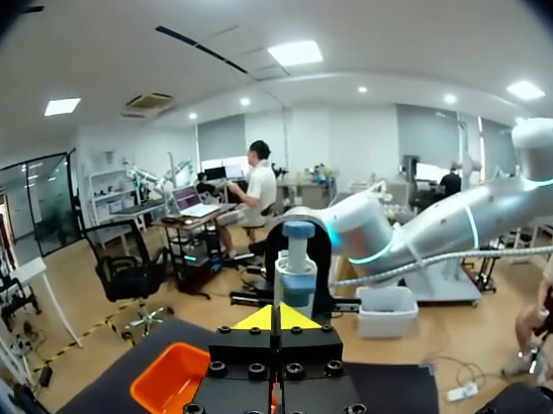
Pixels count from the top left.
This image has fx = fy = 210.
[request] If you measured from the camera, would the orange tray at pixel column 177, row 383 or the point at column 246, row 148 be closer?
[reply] the orange tray at pixel column 177, row 383
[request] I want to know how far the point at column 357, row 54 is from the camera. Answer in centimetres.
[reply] approximately 217.3 centimetres
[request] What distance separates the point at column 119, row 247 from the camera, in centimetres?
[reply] approximately 108.3 centimetres
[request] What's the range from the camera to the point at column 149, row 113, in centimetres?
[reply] approximately 373.2 centimetres
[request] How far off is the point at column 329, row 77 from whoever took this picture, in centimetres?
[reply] approximately 291.6 centimetres
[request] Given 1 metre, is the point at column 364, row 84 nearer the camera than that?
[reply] nope
